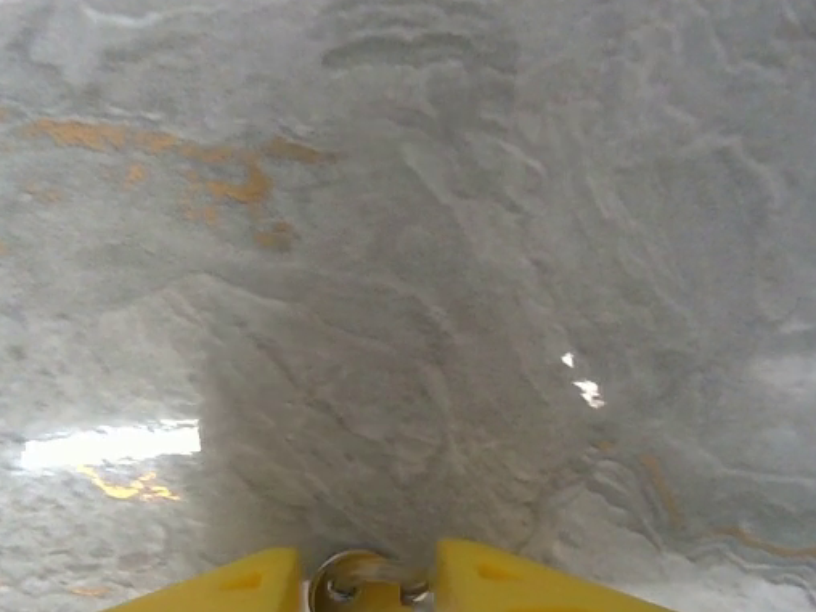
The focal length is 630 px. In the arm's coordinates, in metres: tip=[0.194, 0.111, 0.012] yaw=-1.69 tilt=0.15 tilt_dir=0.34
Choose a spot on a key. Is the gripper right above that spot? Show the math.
Key: at (370, 601)
Going straight down, the gripper lands at: (370, 560)
Gap right in the image ≈ 0.000 m
Gap up in the image ≈ -0.007 m
Image right, in the arm's axes = (cos(yaw), sin(yaw)) = (cos(-1.69), sin(-1.69)) = (-0.119, -0.993)
Image up, in the arm's axes = (-sin(yaw), cos(yaw)) = (0.993, -0.119)
Move = gap right × image right + gap up × image up = 0.000 × (-0.119, -0.993) + (-0.007) × (0.993, -0.119) = (-0.007, 0.001) m
Target = tip + move = (0.194, 0.111) + (-0.007, 0.001) = (0.187, 0.112) m
Length of the move = √((-0.007)² + 0.001²) = 0.007 m
Lined up (within 0.02 m)? 0.007 < 0.02, so yes
